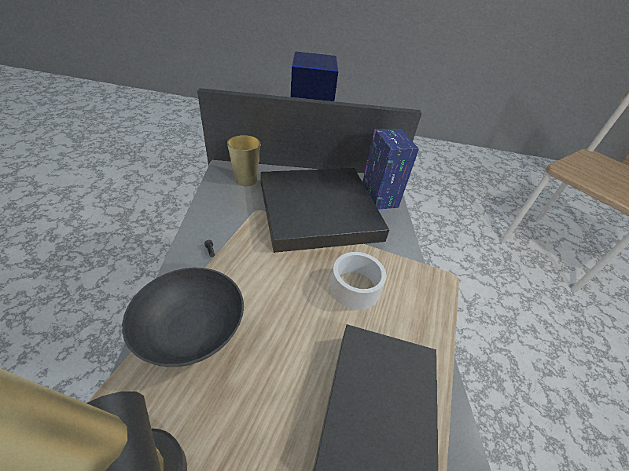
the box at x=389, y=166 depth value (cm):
68.8
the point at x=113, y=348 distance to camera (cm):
113.7
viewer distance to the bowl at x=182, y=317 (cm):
51.0
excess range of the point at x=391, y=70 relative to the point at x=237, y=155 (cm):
161.7
